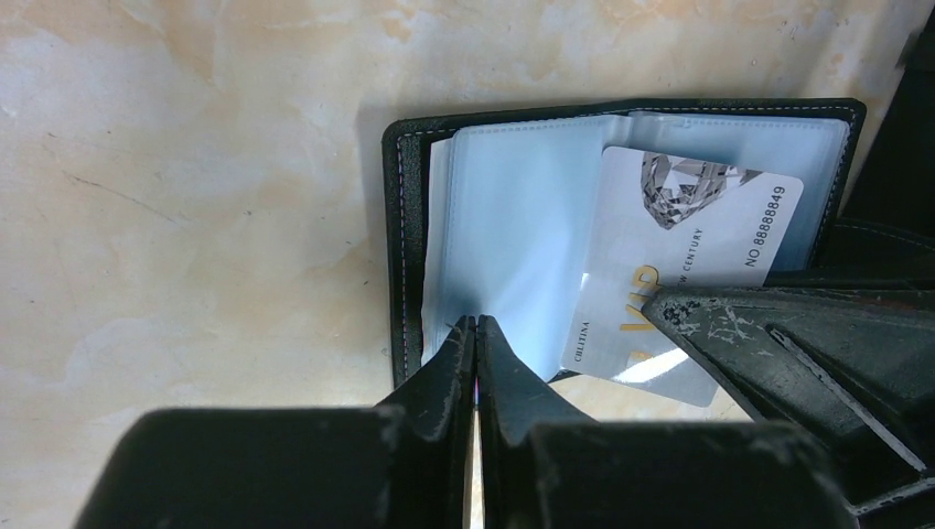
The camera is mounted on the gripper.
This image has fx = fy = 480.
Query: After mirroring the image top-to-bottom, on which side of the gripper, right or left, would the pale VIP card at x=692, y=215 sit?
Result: Right.
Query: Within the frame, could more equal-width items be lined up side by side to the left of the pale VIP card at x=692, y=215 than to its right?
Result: Yes.
